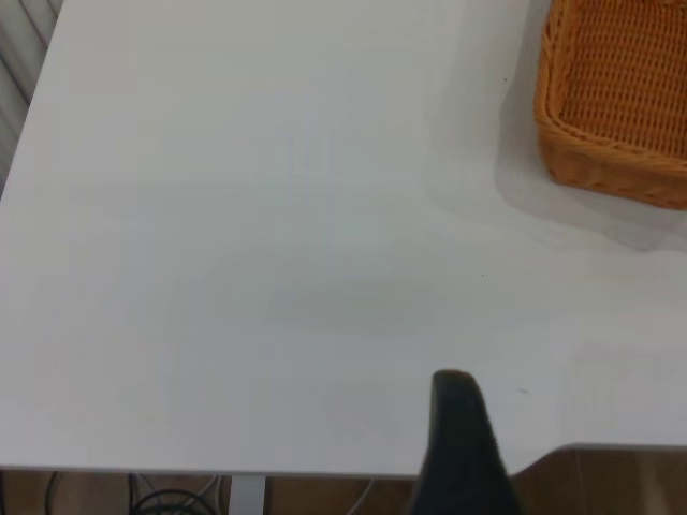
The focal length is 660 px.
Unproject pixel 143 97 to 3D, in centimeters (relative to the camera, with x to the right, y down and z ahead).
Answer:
(-18.4, -15.0, 58.8)

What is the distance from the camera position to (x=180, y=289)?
50.8 cm

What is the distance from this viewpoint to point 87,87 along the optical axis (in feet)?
1.94

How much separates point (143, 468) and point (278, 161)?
0.27 meters

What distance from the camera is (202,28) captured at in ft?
2.05

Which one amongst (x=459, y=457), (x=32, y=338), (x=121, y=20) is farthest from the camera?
(x=121, y=20)

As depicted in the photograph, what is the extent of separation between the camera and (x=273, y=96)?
0.59 metres

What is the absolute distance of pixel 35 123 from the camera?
57.3 centimetres

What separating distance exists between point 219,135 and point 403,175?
0.534 ft

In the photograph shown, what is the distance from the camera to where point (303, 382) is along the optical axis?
0.48 meters

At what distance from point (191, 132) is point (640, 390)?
415 mm

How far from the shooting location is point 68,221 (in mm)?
532

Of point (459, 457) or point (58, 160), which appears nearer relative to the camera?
point (459, 457)

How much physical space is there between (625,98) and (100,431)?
49.9 cm

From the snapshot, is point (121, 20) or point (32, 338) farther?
point (121, 20)

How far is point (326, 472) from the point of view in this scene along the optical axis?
0.45m

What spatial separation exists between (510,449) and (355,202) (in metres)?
0.23

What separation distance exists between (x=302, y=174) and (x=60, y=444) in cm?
27.5

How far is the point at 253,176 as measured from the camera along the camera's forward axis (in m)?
0.56

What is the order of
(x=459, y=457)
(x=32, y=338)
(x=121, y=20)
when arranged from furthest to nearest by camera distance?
(x=121, y=20) → (x=32, y=338) → (x=459, y=457)

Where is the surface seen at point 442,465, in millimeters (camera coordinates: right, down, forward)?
(13, 28, 92)

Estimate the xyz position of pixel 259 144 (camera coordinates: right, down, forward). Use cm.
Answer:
(-7.9, -10.5, 56.9)

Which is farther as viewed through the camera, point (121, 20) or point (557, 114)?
point (121, 20)
